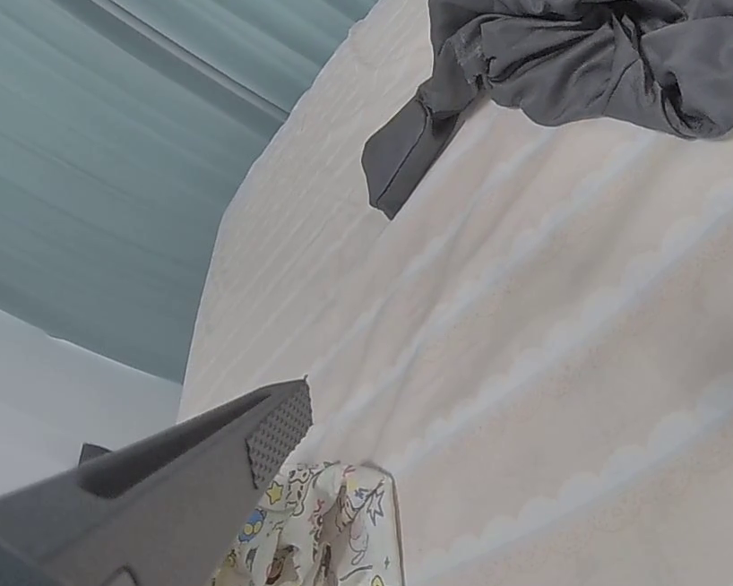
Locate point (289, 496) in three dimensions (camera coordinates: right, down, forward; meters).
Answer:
(-0.062, 0.153, 0.363)

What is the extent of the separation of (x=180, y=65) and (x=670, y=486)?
5.616ft

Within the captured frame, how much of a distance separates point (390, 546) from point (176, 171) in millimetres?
1719

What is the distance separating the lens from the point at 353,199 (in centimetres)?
60.8

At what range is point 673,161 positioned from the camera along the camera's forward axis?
0.210 meters

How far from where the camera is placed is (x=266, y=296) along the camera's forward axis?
783mm

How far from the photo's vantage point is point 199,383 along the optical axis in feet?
3.239

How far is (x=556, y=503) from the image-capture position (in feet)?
0.733

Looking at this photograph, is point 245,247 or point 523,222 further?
point 245,247

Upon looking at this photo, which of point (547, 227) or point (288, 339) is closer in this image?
point (547, 227)

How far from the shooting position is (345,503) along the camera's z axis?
356mm

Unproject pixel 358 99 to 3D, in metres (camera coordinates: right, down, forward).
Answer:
(-0.025, -0.334, 0.782)

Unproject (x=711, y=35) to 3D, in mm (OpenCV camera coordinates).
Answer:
(173, -126, 166)

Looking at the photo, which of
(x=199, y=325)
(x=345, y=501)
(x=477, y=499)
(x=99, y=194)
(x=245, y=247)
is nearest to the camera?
(x=477, y=499)

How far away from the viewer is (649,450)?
188 mm

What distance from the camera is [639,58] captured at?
21.0 centimetres

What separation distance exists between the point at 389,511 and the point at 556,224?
0.748 feet

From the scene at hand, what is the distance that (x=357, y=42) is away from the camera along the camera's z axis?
40.05 inches

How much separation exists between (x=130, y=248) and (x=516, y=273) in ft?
6.652

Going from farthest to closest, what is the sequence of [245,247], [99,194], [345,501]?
[99,194]
[245,247]
[345,501]

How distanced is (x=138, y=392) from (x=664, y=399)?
263.7cm

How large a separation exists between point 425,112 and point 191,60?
4.449ft

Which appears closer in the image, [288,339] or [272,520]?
[272,520]
